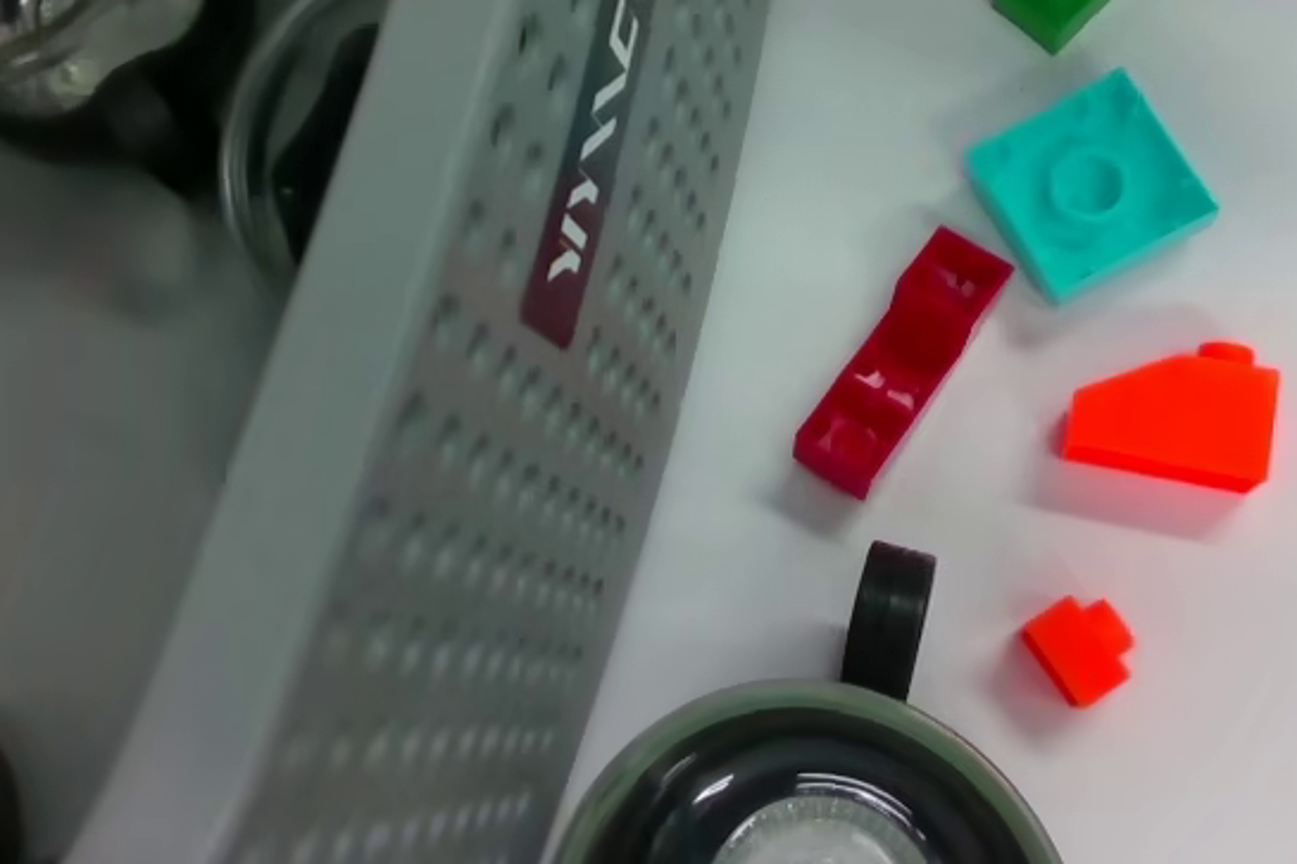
For it to be horizontally centred in the picture, the teal block at <1088, 186> would have to travel to the left.
Answer: to be horizontally centred in the photo, the dark red block at <955, 279> moves left.
